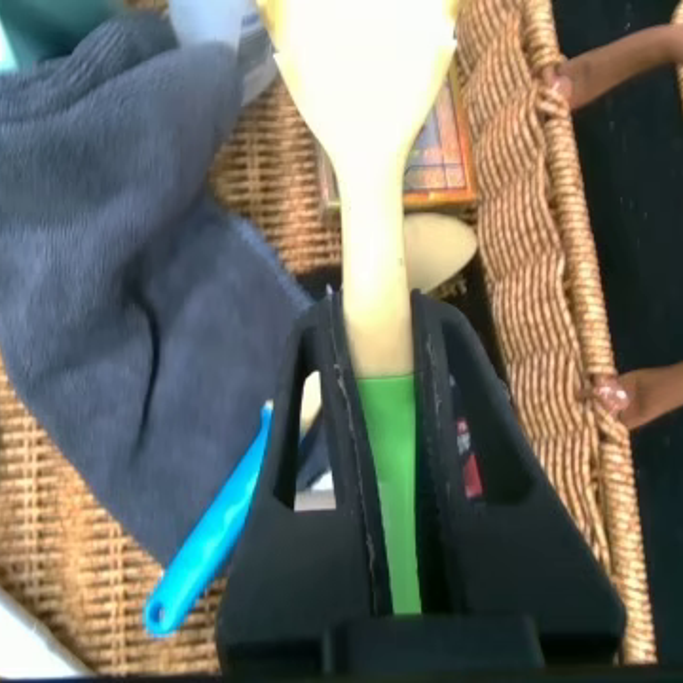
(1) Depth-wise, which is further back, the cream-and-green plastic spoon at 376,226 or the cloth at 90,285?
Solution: The cloth is the farther one.
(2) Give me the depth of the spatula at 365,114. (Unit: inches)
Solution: 4.1 inches, roughly.
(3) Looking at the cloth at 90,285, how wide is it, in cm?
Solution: Around 9.1 centimeters, I'd say.
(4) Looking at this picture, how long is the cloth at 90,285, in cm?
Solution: I'd say 12.8 centimeters.
